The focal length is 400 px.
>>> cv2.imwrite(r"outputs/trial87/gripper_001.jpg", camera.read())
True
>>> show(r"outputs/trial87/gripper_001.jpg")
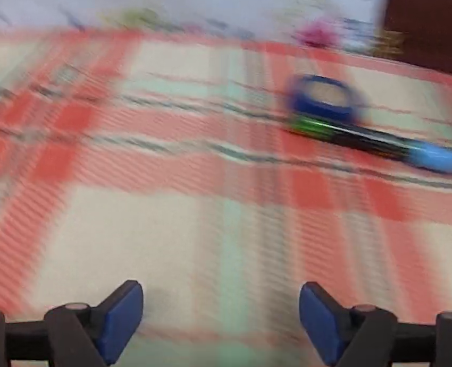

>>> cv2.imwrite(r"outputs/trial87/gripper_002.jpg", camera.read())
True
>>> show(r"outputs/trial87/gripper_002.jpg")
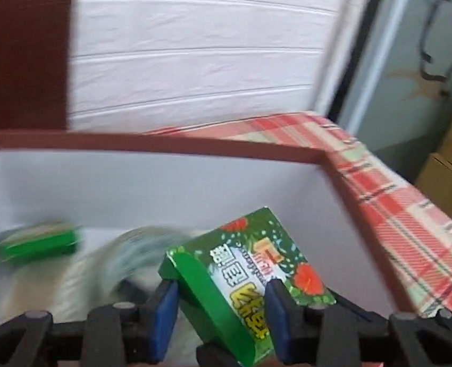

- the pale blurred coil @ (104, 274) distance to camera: 24.2 centimeters
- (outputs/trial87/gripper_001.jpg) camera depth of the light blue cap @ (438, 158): 24.8 centimeters
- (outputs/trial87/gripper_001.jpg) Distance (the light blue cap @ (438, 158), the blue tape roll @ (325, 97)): 9.2 centimeters
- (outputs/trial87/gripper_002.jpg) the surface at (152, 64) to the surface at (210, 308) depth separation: 34.0 centimeters
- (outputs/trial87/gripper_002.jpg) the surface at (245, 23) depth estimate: 53.0 centimeters
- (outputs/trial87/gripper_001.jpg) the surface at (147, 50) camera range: 33.1 centimeters
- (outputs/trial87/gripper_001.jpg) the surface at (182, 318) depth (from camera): 14.8 centimeters
